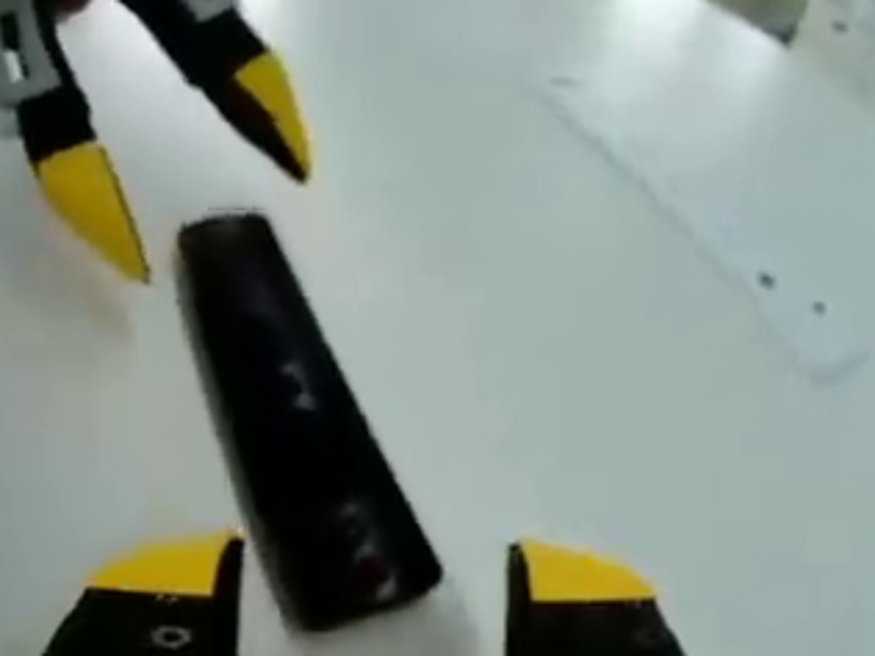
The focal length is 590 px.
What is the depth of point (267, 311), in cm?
19.2
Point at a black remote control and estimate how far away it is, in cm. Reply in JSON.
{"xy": [347, 554], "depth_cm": 13.4}
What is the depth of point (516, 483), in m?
0.17
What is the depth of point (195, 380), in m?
0.18
